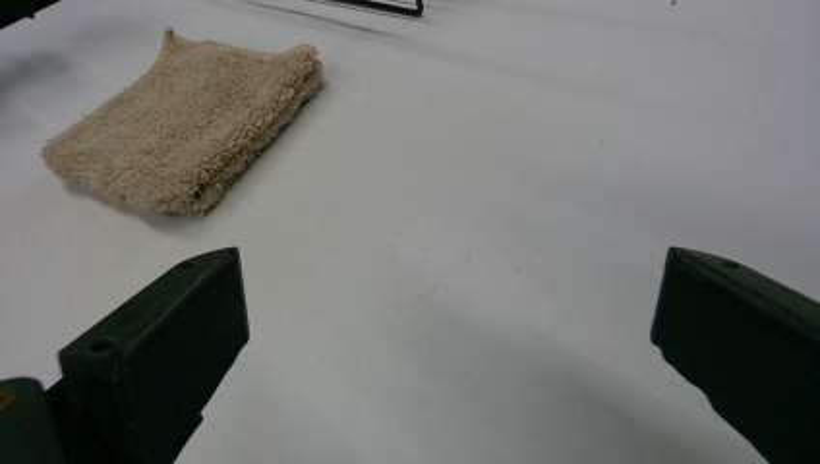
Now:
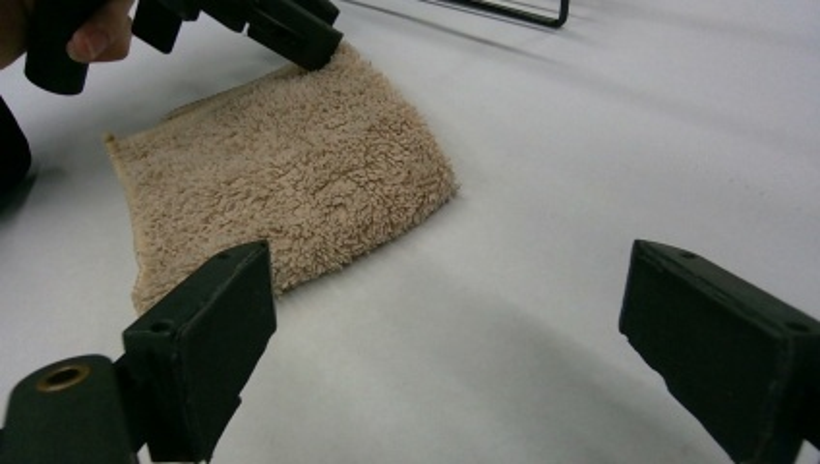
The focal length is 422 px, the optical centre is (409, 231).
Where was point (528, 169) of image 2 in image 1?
[367, 111]
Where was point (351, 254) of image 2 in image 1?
[226, 172]
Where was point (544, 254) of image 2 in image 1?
[363, 162]
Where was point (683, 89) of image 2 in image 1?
[490, 51]
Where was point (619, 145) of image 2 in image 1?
[434, 91]
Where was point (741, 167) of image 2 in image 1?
[511, 98]
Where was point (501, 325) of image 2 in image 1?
[322, 208]
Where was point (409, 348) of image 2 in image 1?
[256, 228]
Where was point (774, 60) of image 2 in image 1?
[556, 29]
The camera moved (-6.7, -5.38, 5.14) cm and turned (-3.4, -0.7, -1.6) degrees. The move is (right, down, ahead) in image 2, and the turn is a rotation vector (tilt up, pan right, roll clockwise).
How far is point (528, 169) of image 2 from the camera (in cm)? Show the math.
In image 1: (367, 111)
Lens distortion: small
With the camera's turn undone = (367, 111) rotated by (3.4, 0.7, 1.6) degrees = (375, 83)
Disparity in x = 375 - 528 = -153 px
Pixels from centre = 375 - 409 = -34 px
Depth = (focal length * move right - pixels from centre * move ahead) / disparity = (422 * (-6.7) - (-34) * 5.14) / (-153) = (-2827.4 - (-174.76)) / (-153) = -2652.64 / (-153) = 17.3 cm
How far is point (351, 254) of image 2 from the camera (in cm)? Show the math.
In image 1: (226, 172)
Lens distortion: small
With the camera's turn undone = (226, 172) rotated by (3.4, 0.7, 1.6) degrees = (232, 142)
Disparity in x = 232 - 351 = -119 px
Pixels from centre = 232 - 409 = -177 px
Depth = (focal length * move right - pixels from centre * move ahead) / disparity = (422 * (-6.7) - (-177) * 5.14) / (-119) = (-2827.4 - (-909.78)) / (-119) = -1917.62 / (-119) = 16.1 cm
